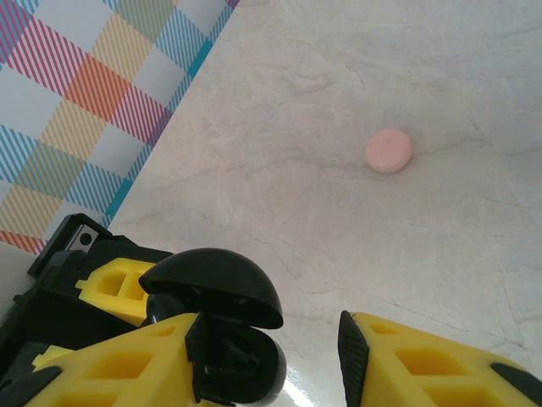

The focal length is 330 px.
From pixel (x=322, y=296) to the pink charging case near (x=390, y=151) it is seventeen centimetres.
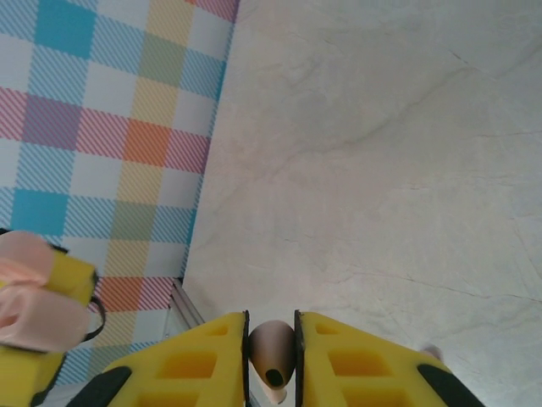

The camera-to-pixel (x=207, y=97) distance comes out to seventy-six centimetres.
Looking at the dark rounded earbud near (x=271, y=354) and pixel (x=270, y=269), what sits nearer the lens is the dark rounded earbud near (x=271, y=354).
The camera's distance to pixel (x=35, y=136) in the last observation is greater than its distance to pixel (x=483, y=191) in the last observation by thirty-six centimetres.
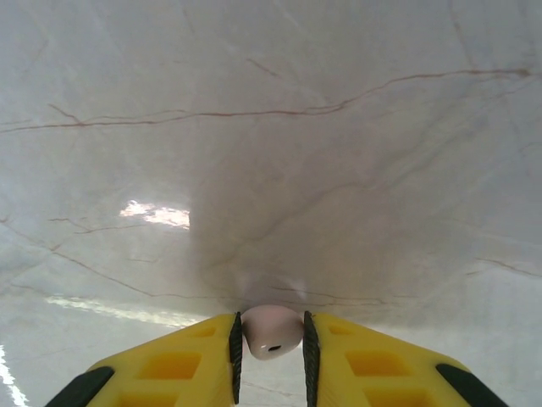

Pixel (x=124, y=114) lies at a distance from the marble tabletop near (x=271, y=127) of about three centimetres.
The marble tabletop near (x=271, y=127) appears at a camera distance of seven centimetres.
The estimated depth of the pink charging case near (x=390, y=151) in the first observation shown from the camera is thirty-five centimetres.
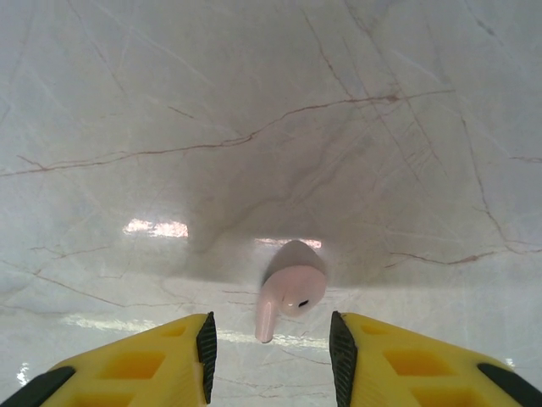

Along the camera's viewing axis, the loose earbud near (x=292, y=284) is ten centimetres out.
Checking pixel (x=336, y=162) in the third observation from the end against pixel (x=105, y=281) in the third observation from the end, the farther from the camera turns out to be pixel (x=105, y=281) in the third observation from the end.
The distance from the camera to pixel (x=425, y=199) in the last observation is nine centimetres.
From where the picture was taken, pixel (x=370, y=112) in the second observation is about thirty-five centimetres away.
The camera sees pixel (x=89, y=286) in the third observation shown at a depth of ten centimetres.
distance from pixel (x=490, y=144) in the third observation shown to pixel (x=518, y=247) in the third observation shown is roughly three centimetres
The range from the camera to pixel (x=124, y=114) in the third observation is eight centimetres.
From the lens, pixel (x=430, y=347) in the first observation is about seven centimetres away.
